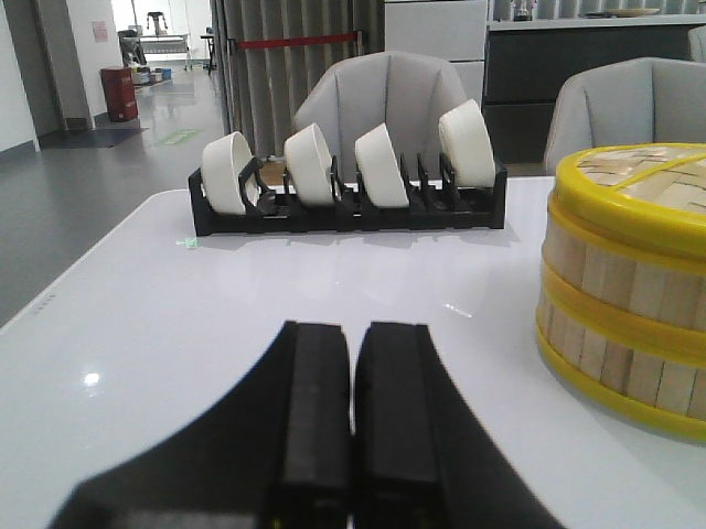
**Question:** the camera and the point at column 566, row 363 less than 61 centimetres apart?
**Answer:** yes

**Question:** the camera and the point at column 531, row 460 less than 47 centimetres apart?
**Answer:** yes

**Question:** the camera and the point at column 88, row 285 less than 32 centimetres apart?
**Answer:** no

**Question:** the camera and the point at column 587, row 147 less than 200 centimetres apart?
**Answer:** yes

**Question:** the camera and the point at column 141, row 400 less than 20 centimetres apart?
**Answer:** no

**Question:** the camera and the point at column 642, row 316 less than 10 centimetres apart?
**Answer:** no

